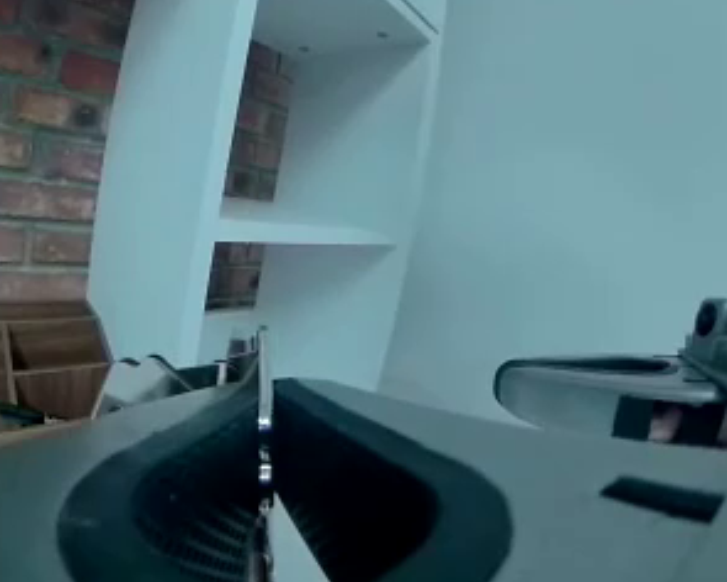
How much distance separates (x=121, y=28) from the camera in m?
0.335

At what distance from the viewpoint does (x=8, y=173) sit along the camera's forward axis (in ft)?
0.970

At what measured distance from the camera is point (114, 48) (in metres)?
0.339

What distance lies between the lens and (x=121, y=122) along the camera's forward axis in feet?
0.956

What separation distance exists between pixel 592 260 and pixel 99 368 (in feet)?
2.396

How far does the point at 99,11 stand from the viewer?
0.302 m

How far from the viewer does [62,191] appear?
1.179 ft

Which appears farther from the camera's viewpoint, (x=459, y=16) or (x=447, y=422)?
(x=459, y=16)

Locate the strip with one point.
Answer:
[259,400]

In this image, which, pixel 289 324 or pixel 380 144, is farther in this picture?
pixel 289 324

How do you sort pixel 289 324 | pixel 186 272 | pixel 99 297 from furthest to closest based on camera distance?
pixel 289 324, pixel 99 297, pixel 186 272

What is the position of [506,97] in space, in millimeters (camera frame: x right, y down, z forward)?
(295, -357, 668)

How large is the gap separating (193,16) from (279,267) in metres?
0.386

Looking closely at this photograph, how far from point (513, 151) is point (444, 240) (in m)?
0.219

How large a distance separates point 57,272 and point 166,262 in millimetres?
297

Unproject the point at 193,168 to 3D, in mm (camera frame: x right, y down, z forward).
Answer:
(-111, -79, 217)

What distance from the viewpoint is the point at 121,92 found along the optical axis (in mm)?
290

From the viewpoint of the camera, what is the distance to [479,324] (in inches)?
29.87
